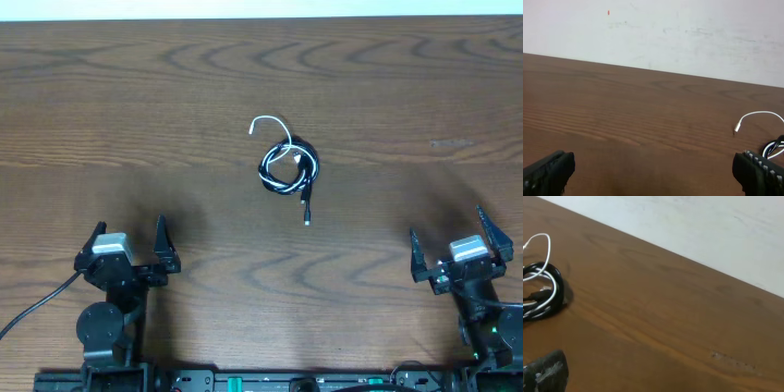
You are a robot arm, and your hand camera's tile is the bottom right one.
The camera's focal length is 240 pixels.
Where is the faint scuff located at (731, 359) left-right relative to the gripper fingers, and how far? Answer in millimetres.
74 millimetres right.
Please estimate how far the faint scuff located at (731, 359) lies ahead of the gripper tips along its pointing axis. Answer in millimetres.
208 millimetres.
